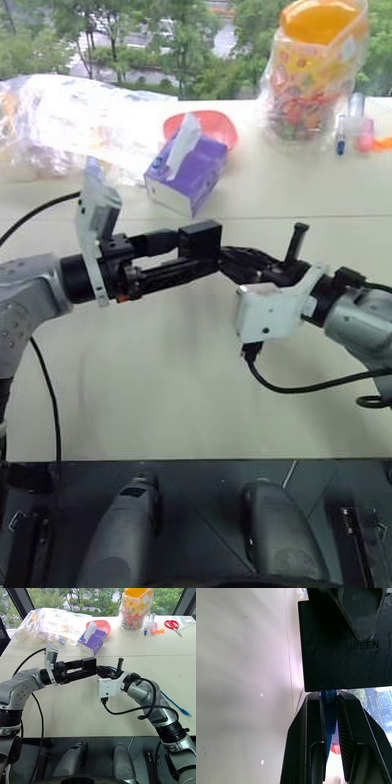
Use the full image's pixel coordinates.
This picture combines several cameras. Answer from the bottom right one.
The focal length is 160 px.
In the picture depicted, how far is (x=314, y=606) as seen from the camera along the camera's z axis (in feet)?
0.231

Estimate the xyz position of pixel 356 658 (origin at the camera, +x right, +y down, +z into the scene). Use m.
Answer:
(0.029, -0.013, 0.074)

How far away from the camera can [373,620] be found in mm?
66

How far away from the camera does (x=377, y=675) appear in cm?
7.7

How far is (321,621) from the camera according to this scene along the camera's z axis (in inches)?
2.81

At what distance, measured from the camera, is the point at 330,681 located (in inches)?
3.07

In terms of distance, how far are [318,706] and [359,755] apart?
1.03 inches

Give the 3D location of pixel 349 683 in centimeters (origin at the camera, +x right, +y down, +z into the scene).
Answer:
(2.7, -0.2, 7.8)

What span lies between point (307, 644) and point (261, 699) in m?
0.150

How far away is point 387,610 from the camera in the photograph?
0.223 feet

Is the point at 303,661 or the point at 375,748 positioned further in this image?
the point at 303,661

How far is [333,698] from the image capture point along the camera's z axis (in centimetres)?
8.6

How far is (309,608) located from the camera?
0.071m
